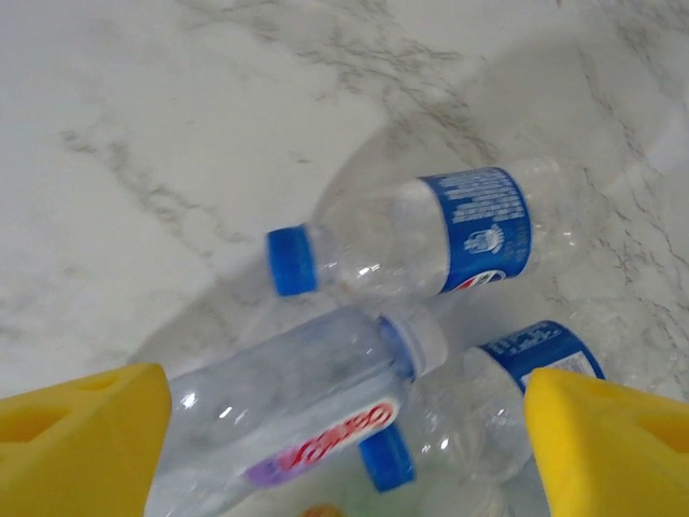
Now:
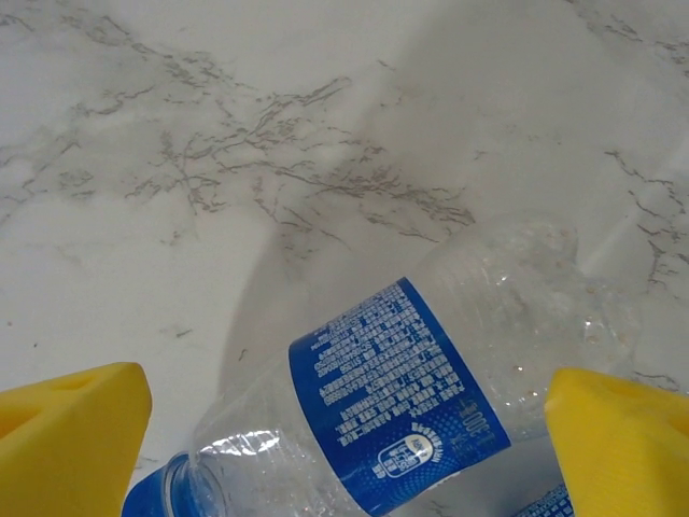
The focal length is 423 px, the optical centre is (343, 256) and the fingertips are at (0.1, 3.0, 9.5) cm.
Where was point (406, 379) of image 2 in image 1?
[495, 201]
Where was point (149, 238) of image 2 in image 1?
[302, 89]
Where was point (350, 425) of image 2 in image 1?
[460, 213]
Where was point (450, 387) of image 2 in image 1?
[517, 212]
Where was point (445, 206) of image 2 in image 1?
[491, 155]
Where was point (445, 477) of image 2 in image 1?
[489, 270]
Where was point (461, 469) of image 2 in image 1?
[500, 269]
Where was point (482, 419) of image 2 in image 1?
[525, 236]
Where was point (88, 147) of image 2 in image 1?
[282, 9]
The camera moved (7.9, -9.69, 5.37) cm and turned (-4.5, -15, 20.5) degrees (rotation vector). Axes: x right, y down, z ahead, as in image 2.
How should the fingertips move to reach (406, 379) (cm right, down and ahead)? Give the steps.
Match in image 1: (495, 201)
Lens distortion: small
Without the rotation = (495, 201) rotated by (4.5, 15, -20.5) degrees = (597, 78)
Disparity in y = 78 − 379 = -301 px
Pixels from centre = 78 − 256 = -178 px
Depth = (focal length × move down − pixels from centre × move ahead) / disparity = (423 × (-9.69) − (-178) × 5.37) / (-301) = (-4098.87 − (-955.86)) / (-301) = -3143.01 / (-301) = 10.4 cm
Right of the camera = (x − centre x) × depth / focal length = (406 − 343) × 10.4 / 423 = 1.5 cm
Down from the camera = (y − centre y) × depth / focal length = (379 − 256) × 10.4 / 423 = 3.0 cm
Offset = (right, down, depth) − fingertips = (1.5, 3.0, 10.4) − (0.1, 3.0, 9.5) = (1.4, 0.0, 0.9) cm
Between the fingers? maybe
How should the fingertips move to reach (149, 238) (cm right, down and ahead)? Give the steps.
Match in image 1: (302, 89)
Lens distortion: small
Without the rotation = (302, 89) rotated by (4.5, 15, -20.5) degrees = (348, 58)
Disparity in x = 348 − 149 = 199 px
Pixels from centre = 348 − 343 = 5 px
Depth = (focal length × move right − pixels from centre × move ahead) / disparity = (423 × 7.9 − 5 × 5.37) / 199 = (3341.7 − 26.85) / 199 = 3314.85 / 199 = 16.7 cm
Right of the camera = (x − centre x) × depth / focal length = (149 − 343) × 16.7 / 423 = -7.7 cm
Down from the camera = (y − centre y) × depth / focal length = (238 − 256) × 16.7 / 423 = -0.7 cm
Offset = (right, down, depth) − fingertips = (-7.7, -0.7, 16.7) − (0.1, 3.0, 9.5) = (-7.8, -3.7, 7.2) cm
Between the fingers? no
